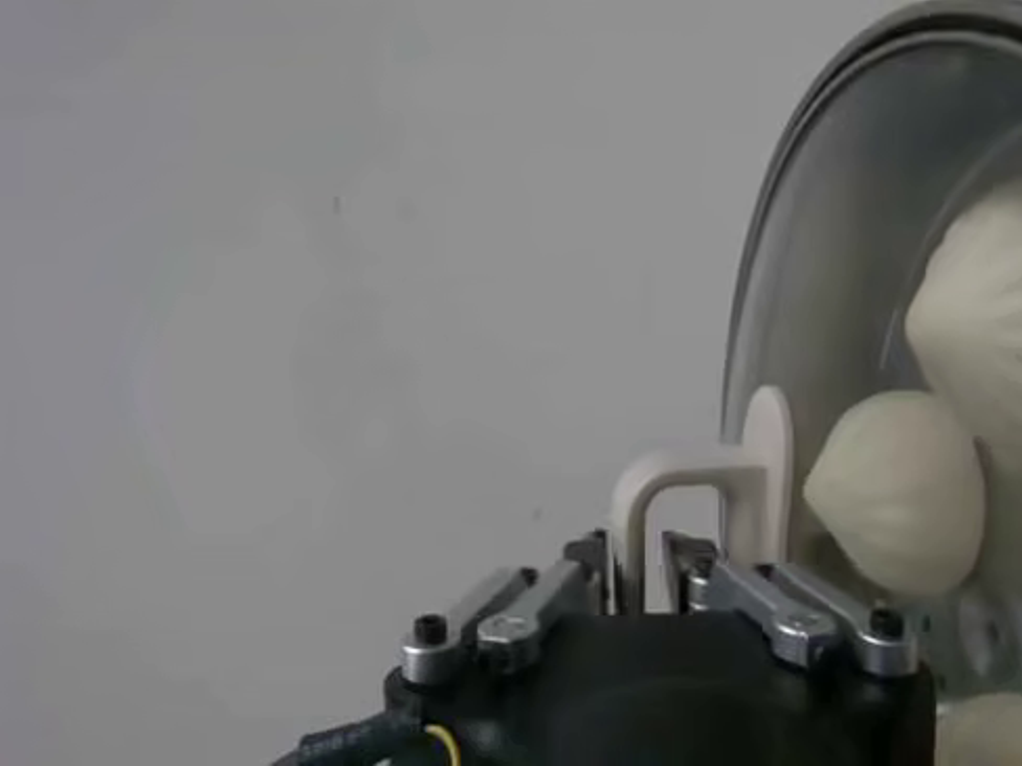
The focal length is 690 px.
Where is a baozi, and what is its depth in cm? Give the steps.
Position in the image: (891, 488)
Edge pixels: (840, 420), (973, 567)
Size in pixels = √((973 - 840)² + (567 - 420)²) = 198 px
True size ≈ 6.7 cm
Depth = focal length · true size / size in pixels = 690 · 6.7 / 198 = 23.3 cm
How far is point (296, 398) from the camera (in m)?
0.491
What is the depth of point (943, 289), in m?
0.173
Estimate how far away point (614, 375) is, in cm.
49.9
